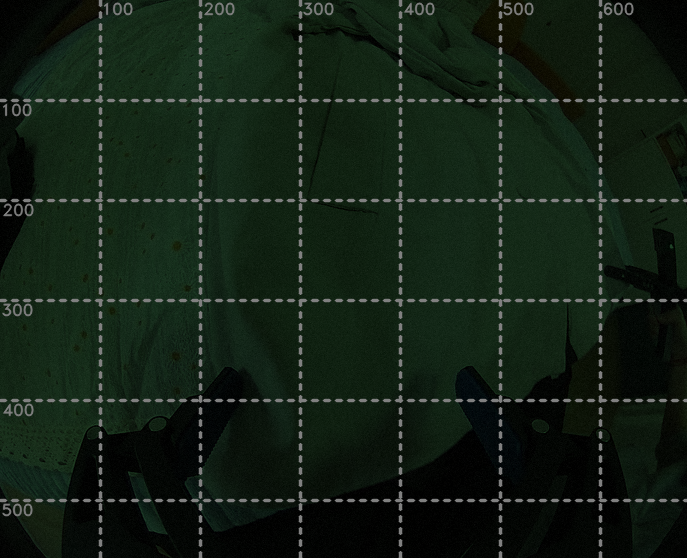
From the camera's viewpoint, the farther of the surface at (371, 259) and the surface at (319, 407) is the surface at (371, 259).
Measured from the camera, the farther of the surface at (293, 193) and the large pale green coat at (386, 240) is the large pale green coat at (386, 240).
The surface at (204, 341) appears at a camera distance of one hundred sixteen millimetres.
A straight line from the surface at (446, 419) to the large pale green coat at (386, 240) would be one hundred twelve millimetres long.
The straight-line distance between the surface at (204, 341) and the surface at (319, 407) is sixty-five millimetres.
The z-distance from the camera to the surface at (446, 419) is one hundred thirty-five millimetres.
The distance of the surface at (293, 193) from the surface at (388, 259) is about sixty-four millimetres.
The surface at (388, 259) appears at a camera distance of one hundred forty-nine millimetres.
